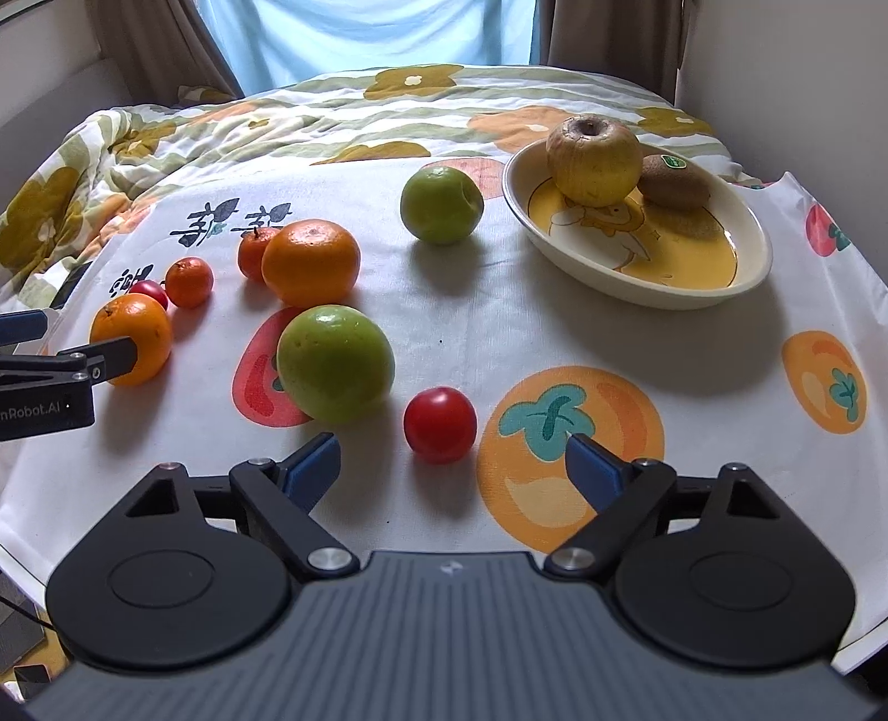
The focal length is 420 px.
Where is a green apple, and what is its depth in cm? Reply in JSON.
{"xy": [334, 356], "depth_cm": 16.5}
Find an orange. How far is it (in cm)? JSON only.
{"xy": [312, 261], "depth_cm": 21.6}
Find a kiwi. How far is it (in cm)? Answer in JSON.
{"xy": [670, 181], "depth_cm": 26.5}
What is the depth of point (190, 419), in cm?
19.7
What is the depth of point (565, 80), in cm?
97.8
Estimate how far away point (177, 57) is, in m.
1.110
